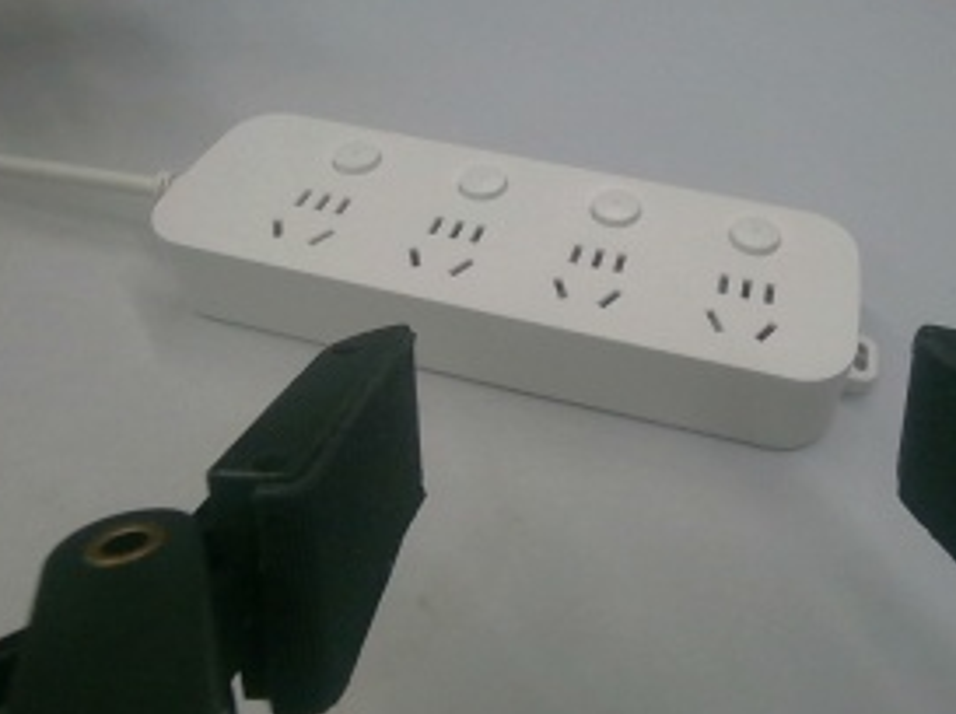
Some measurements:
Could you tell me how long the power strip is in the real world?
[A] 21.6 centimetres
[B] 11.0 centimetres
[A] 21.6 centimetres

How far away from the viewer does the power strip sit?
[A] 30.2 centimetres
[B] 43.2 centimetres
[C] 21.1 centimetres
[C] 21.1 centimetres

